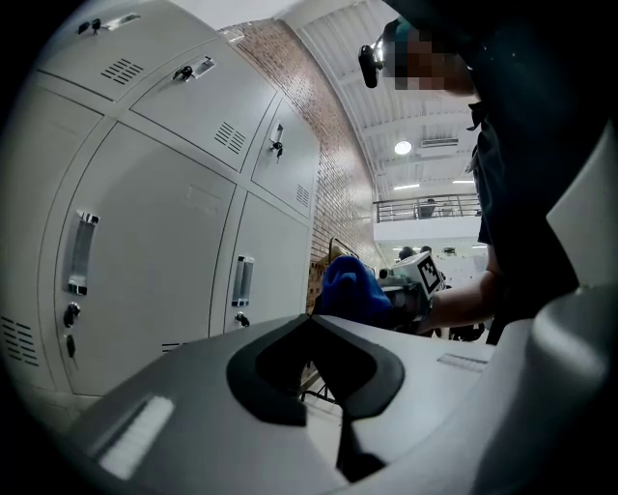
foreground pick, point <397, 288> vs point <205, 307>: Point <397, 288>
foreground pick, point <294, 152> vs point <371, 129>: Point <294, 152>
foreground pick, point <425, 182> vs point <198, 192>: Point <198, 192>
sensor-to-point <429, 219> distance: 3.699 metres
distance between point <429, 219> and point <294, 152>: 4.957 metres
